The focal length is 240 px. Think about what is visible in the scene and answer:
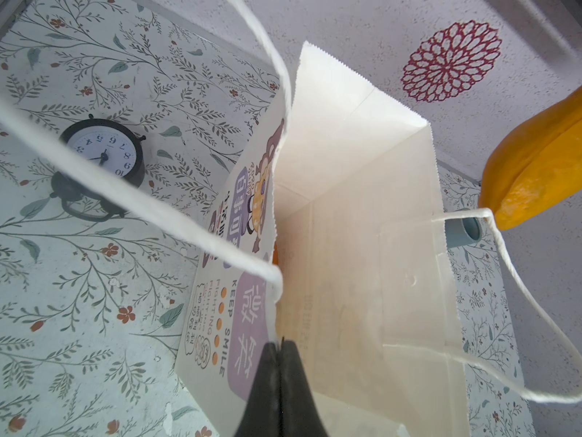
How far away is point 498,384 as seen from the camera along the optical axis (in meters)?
0.57

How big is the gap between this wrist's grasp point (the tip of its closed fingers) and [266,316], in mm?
16

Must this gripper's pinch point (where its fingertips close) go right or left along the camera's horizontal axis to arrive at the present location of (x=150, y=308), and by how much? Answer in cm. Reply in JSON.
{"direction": "left", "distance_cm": 17.0}

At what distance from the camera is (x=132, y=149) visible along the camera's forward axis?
0.30 metres

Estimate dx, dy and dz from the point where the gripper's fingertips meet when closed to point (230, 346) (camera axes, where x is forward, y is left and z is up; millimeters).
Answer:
(45, 31, -19)

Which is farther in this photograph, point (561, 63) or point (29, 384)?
point (561, 63)

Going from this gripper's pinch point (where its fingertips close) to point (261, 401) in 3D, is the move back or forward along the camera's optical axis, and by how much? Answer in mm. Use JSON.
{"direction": "back", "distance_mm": 29}

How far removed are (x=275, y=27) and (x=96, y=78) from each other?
0.32 meters

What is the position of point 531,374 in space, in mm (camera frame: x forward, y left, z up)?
(644, -609, -368)

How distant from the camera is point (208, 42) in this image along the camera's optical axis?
452 millimetres

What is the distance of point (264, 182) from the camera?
0.13 metres

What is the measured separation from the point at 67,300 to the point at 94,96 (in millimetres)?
259

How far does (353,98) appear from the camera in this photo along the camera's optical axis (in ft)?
0.55

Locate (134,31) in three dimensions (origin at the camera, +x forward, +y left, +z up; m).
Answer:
(0.389, 0.258, 0.288)

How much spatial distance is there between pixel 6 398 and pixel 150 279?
154mm

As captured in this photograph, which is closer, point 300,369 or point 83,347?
point 300,369

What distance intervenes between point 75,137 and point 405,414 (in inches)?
15.80

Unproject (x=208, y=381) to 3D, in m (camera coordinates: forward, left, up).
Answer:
(0.161, 0.055, -0.101)

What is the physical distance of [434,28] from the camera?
456 millimetres

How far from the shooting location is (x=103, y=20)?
370 mm

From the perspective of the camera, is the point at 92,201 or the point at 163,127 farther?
the point at 163,127

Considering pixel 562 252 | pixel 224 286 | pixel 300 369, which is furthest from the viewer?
pixel 562 252

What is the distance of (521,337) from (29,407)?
0.98m

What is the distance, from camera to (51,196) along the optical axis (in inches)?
11.06

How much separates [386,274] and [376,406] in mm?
81

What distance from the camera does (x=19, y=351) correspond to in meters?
0.24

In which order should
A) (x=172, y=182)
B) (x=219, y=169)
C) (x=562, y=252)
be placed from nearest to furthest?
(x=172, y=182), (x=219, y=169), (x=562, y=252)
